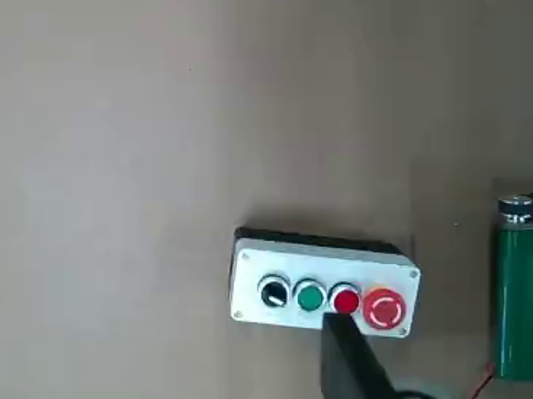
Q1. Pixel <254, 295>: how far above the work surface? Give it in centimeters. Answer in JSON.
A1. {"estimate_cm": 6.7}

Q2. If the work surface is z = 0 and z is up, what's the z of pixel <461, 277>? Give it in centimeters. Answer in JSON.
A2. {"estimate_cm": 0.0}

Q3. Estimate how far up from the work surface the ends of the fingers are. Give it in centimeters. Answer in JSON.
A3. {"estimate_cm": 41.9}

